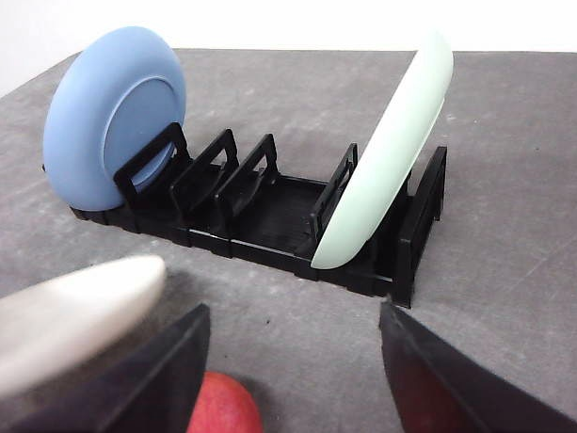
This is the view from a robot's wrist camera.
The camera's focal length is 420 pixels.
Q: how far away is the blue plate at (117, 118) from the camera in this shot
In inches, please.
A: ~16.1 inches.
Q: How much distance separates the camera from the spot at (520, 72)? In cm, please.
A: ~58.4 centimeters.
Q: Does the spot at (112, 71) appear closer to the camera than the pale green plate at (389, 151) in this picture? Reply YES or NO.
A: NO.
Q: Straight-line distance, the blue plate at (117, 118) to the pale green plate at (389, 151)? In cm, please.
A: ~28.1 centimeters.
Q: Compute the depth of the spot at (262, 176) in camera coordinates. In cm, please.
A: ~45.9 centimeters.
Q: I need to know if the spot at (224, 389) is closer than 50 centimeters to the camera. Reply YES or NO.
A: YES.
